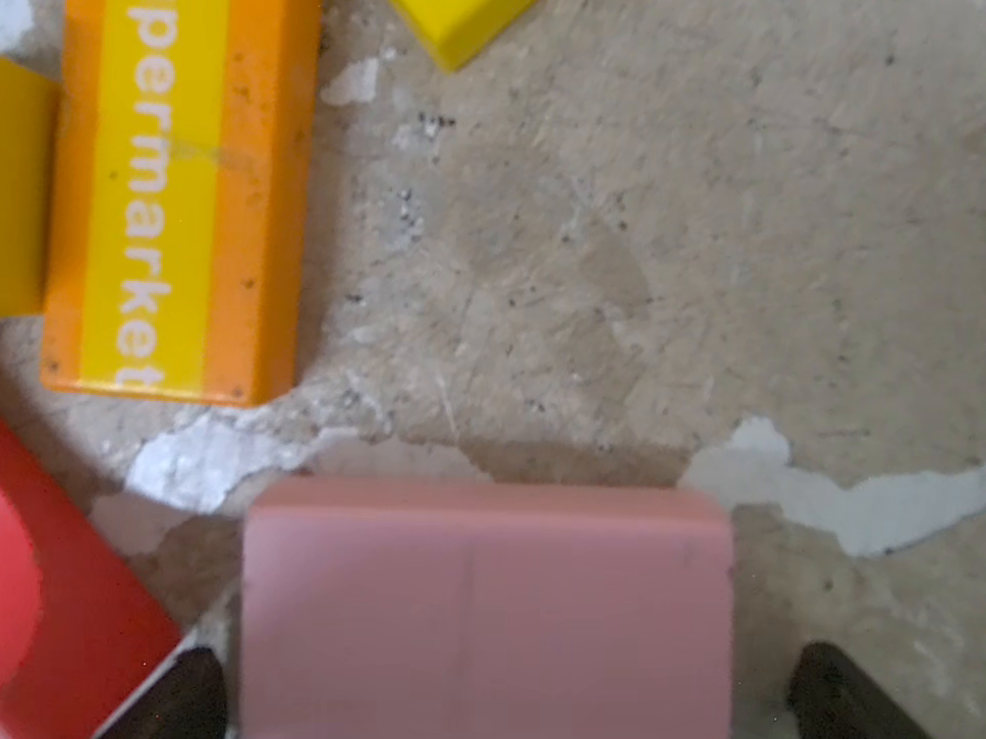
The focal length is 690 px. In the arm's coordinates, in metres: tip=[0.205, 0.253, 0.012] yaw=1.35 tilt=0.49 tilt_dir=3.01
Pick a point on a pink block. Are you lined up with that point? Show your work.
Pink block: pixel (477, 625)
Going straight down, the gripper lands at: (497, 690)
Offset right in the picture ≈ -0.003 m
Offset up in the picture ≈ 0.012 m
Picture right, in the arm's axes = (cos(yaw), sin(yaw)) = (cos(1.35), sin(1.35)) = (0.219, 0.976)
Picture up, in the arm's axes = (-sin(yaw), cos(yaw)) = (-0.976, 0.219)
Move = offset right * picture right + offset up * picture up = -0.003 * (0.219, 0.976) + 0.012 * (-0.976, 0.219) = (-0.012, 0.000) m
Target = tip + move = (0.205, 0.253) + (-0.012, 0.000) = (0.193, 0.253) m
Length of the move = sqrt((-0.012)^2 + 0.000^2) = 0.012 m
Lined up (within 0.02 m)? 0.012 < 0.02, so yes
